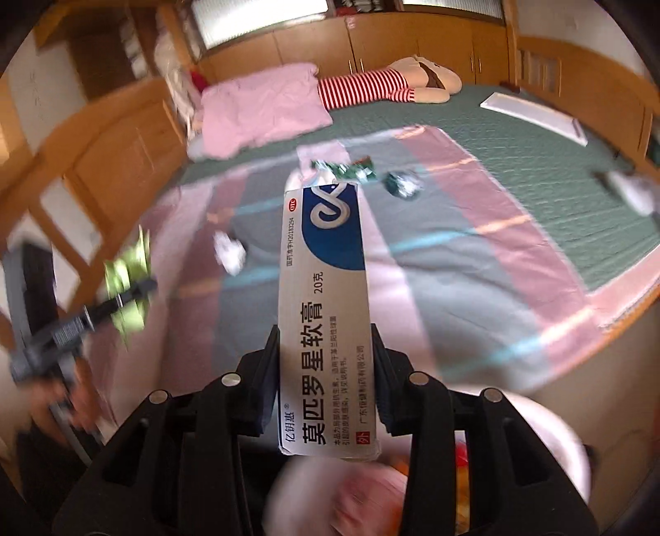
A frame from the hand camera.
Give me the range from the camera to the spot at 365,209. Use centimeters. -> 46 centimetres
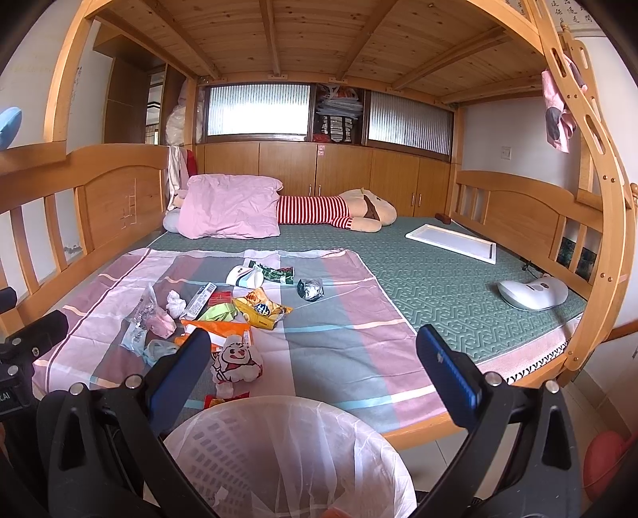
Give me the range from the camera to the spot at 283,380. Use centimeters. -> 38 centimetres
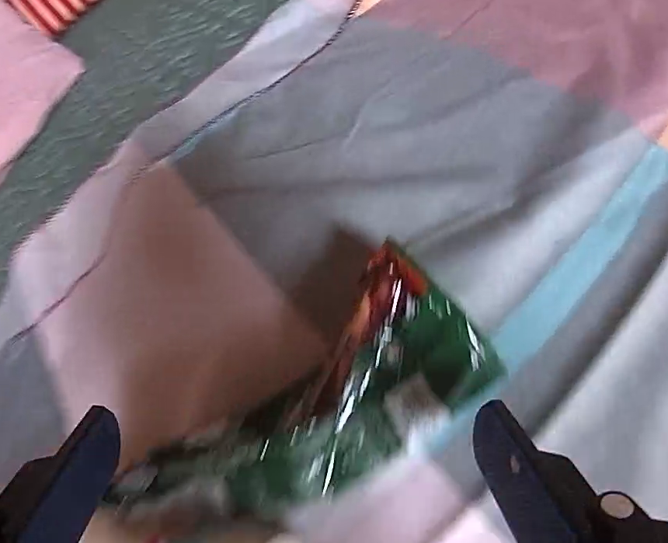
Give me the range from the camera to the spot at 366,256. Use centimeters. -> 18 centimetres
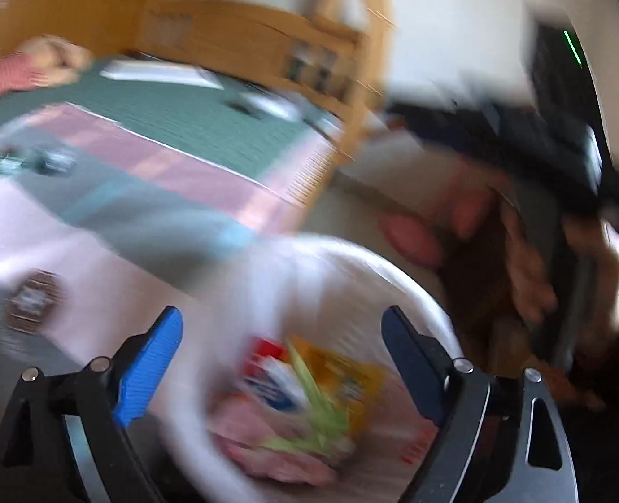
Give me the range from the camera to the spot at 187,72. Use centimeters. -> 106 centimetres
